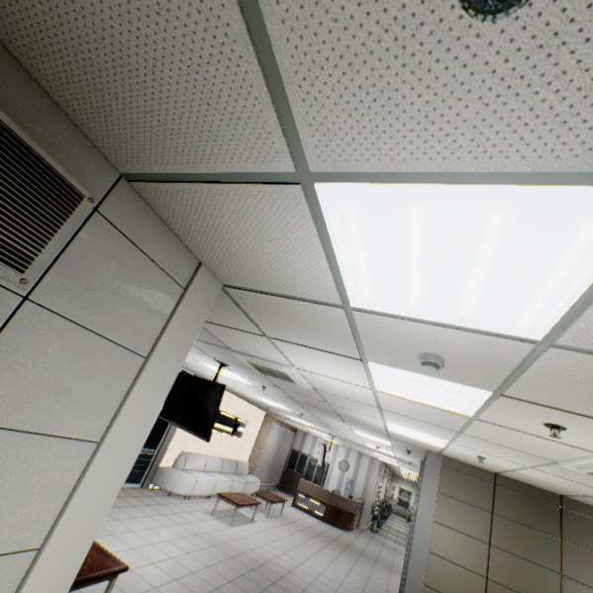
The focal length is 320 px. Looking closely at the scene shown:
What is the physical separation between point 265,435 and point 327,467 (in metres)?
4.57

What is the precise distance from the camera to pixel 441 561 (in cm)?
567

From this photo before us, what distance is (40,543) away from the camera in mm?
1488

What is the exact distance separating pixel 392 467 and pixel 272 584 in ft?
54.2

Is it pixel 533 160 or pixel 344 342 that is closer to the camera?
pixel 533 160

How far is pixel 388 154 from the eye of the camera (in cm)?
95

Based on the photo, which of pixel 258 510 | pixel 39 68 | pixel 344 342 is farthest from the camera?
pixel 258 510

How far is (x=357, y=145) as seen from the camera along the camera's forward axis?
959 mm

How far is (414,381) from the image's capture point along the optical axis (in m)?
2.82

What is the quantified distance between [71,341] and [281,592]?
275 inches

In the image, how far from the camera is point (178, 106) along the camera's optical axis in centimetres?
106

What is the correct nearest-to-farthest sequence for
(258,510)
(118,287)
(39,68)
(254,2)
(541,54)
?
1. (541,54)
2. (254,2)
3. (39,68)
4. (118,287)
5. (258,510)

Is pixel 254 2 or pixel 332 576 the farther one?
pixel 332 576

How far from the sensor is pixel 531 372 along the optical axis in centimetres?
189

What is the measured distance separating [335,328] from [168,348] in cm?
115

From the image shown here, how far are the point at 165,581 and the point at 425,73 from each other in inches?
265

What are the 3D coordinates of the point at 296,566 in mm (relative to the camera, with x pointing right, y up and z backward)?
(0, -6382, -7445)

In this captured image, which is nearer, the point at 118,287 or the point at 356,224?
the point at 356,224

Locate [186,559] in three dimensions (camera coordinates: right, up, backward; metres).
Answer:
(-1.99, -4.78, -5.70)

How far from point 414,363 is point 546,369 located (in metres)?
0.82

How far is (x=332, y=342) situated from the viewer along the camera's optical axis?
8.67 ft

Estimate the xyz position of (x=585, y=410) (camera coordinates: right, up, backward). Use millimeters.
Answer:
(1893, -746, -2091)

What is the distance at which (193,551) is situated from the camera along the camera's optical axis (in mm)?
6117
